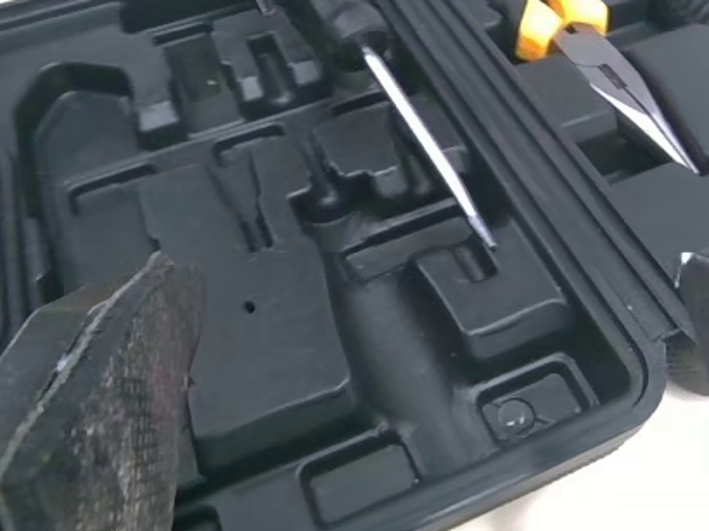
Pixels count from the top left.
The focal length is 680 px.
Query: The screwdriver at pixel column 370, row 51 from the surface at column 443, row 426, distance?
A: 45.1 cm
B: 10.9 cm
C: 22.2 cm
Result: B
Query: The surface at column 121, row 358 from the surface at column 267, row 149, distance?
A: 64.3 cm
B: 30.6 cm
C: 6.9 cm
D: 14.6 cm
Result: D
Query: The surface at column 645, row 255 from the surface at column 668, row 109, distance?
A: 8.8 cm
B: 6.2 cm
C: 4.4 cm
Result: B
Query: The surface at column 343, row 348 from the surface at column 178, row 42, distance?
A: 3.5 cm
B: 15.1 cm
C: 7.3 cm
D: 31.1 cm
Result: B
